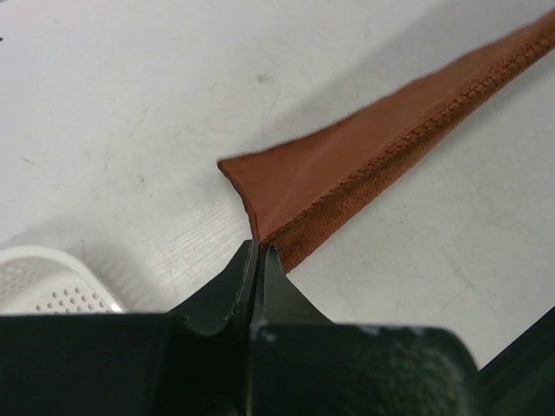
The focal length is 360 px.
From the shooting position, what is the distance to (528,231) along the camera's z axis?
45.5cm

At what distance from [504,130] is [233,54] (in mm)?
365

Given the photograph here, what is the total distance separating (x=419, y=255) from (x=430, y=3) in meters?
0.341

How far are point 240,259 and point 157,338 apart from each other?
0.087 metres

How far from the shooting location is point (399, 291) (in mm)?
428

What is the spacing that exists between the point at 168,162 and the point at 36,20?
0.794ft

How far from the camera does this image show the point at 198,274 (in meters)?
0.408

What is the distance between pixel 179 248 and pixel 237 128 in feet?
0.523

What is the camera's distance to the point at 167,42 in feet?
1.451

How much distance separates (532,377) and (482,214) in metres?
0.201

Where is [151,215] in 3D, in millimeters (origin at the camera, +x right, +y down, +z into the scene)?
(-145, 9, 412)

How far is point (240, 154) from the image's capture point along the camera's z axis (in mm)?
432

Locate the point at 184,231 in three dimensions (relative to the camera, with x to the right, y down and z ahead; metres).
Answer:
(-0.107, 0.027, 0.413)

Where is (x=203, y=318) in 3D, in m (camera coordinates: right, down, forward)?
(-0.015, 0.023, 0.073)

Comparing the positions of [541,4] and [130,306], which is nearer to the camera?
[130,306]

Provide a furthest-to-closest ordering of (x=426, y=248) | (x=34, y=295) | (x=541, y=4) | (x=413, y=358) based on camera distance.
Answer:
(x=541, y=4) > (x=426, y=248) > (x=34, y=295) > (x=413, y=358)

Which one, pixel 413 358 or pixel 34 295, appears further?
pixel 34 295

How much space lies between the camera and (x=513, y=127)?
473 millimetres

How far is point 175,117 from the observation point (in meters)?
0.430

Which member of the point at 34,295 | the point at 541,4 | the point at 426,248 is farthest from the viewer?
the point at 541,4

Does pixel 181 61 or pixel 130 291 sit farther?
pixel 181 61

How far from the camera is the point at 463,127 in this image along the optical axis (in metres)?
0.465

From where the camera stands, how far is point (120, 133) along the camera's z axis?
421 millimetres
